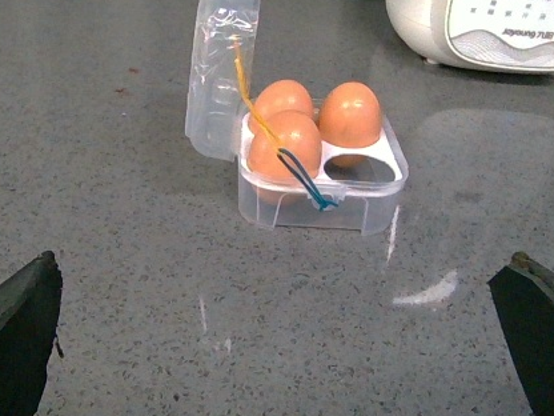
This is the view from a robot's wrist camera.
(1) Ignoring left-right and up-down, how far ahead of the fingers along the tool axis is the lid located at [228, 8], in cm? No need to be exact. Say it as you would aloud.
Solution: eighteen centimetres
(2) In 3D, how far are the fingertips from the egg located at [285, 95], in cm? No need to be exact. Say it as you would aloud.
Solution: twenty-five centimetres
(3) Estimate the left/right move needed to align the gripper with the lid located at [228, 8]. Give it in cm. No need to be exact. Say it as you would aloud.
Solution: left one centimetre
